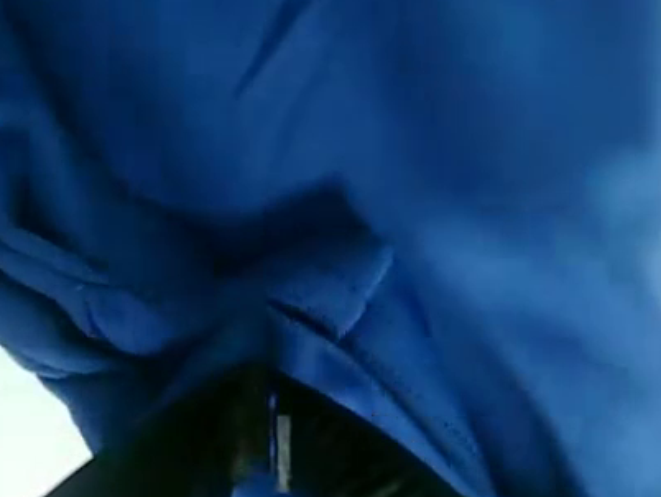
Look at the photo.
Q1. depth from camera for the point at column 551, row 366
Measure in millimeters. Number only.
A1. 144

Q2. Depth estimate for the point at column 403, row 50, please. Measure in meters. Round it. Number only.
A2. 0.13

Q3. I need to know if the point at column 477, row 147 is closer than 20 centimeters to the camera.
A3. yes

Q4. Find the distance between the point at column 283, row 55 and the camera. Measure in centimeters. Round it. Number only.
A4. 13

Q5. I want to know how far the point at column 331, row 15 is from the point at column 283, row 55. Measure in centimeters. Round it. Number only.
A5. 1

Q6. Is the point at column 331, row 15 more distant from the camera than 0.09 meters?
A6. yes

